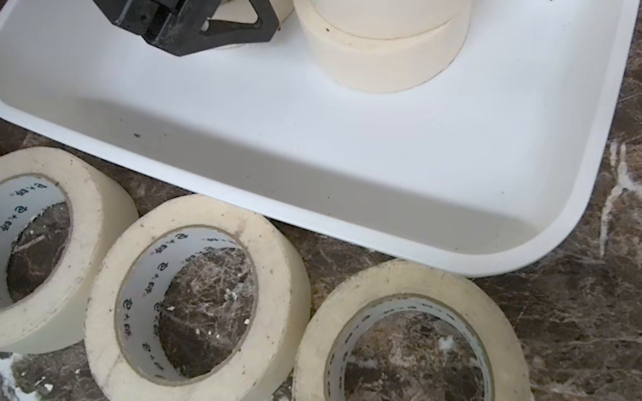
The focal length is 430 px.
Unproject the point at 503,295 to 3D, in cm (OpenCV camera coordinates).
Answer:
(10.5, 5.0, 23.1)

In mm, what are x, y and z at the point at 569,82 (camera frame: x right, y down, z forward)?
(157, -69, 259)

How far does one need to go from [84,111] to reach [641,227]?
37.4cm

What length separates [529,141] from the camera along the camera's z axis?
25.8 centimetres

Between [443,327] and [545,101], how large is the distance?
0.493 feet

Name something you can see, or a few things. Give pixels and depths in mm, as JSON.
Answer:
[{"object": "storage box", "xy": [304, 151], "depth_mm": 297}]

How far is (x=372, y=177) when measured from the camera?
27.7cm

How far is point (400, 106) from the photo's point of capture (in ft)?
0.952

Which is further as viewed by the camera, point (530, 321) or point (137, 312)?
point (137, 312)

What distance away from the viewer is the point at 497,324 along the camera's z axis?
0.194m

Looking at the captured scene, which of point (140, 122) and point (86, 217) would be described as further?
point (140, 122)

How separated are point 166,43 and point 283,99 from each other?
3.64 inches

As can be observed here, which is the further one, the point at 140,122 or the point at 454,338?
the point at 140,122

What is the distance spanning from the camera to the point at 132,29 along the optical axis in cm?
23.0

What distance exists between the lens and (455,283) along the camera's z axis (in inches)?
8.12

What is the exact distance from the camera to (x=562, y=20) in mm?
282

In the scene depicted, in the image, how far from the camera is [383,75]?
27.8cm

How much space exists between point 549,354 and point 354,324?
106mm
